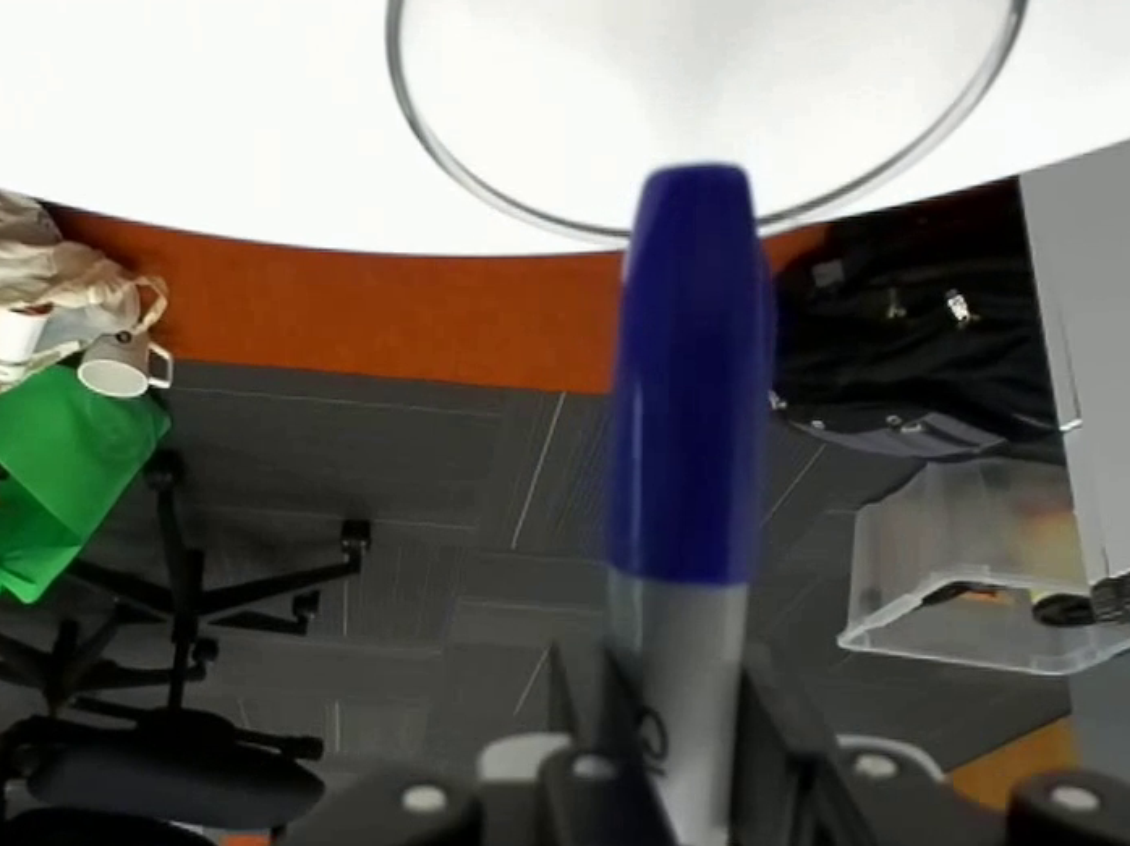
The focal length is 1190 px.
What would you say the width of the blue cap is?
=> 0.7 in.
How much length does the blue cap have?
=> 1.9 in.
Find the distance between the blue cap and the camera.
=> 5.2 in.
